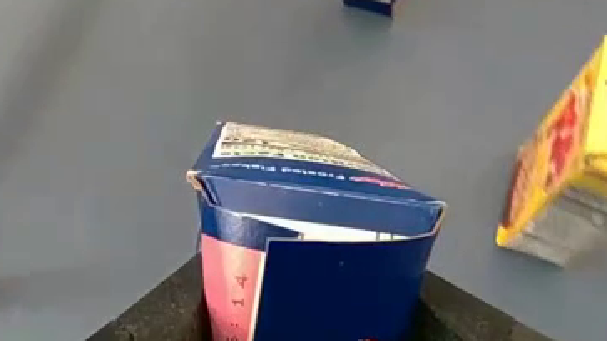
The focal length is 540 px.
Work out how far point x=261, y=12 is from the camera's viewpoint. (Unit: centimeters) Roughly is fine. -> 44 cm
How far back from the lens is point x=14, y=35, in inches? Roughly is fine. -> 17 in
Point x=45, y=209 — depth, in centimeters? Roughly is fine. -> 37 cm
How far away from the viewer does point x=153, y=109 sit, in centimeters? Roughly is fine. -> 40 cm
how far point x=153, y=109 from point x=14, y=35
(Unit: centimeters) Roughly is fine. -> 15 cm
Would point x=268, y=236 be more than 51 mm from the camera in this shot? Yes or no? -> yes
